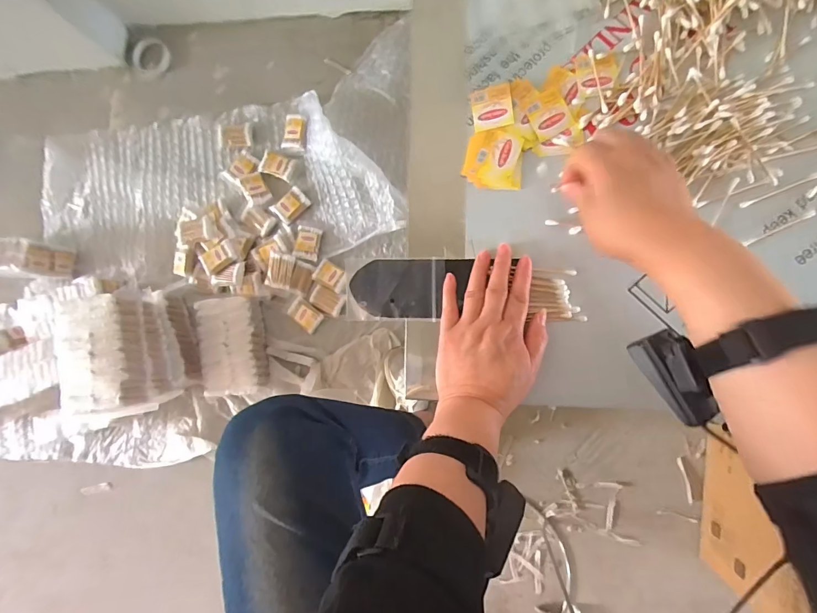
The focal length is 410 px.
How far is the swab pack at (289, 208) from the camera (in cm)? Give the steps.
Edges: (303, 192), (278, 218)
Physical size ~ 8.0 cm
Apparent size = sqrt((303 - 278)**2 + (218 - 192)**2) = 36 px
Depth = focal length * physical size / apparent size = 410 * 8.0 / 36 = 91.1 cm
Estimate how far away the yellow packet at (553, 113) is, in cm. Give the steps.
Edges: (537, 92), (558, 134)
Physical size ~ 4.7 cm
Apparent size = sqrt((558 - 537)**2 + (134 - 92)**2) = 47 px
Depth = focal length * physical size / apparent size = 410 * 4.7 / 47 = 41.0 cm
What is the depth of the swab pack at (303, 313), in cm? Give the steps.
Edges: (290, 304), (318, 326)
Physical size ~ 8.0 cm
Apparent size = sqrt((318 - 290)**2 + (326 - 304)**2) = 36 px
Depth = focal length * physical size / apparent size = 410 * 8.0 / 36 = 91.1 cm
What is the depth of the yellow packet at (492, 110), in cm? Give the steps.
Edges: (471, 111), (512, 103)
Physical size ~ 4.4 cm
Apparent size = sqrt((512 - 471)**2 + (111 - 103)**2) = 42 px
Depth = focal length * physical size / apparent size = 410 * 4.4 / 42 = 43.0 cm
